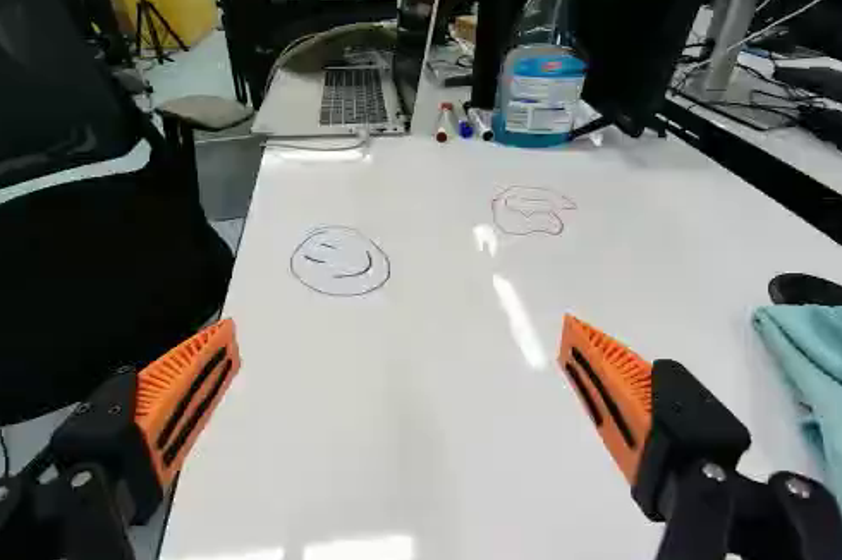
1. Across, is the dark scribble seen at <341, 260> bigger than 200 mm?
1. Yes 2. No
2. No
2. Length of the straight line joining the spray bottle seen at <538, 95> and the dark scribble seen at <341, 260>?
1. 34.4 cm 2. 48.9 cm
1. 34.4 cm
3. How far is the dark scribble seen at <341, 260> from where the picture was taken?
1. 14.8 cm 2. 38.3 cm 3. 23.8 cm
2. 38.3 cm
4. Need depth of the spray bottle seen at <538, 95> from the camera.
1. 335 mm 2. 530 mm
2. 530 mm
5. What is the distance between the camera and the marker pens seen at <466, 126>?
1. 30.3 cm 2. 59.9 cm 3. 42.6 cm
2. 59.9 cm
